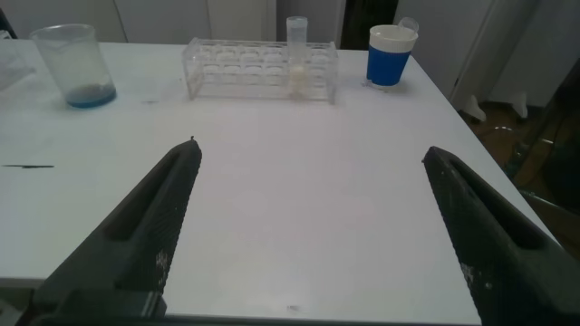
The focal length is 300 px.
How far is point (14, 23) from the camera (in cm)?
119.0
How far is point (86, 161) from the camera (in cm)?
36.2
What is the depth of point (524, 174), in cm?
140.5
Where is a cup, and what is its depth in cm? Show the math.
Position in the image: (67, 44)
Opposite edges: (59, 25), (88, 107)
Size in the image = √((88 - 59)² + (107 - 25)²) = 87 px
Real size ≈ 12.2 cm
Distance = focal length · real size / size in the image = 300 · 12.2 / 87 = 42.1 cm
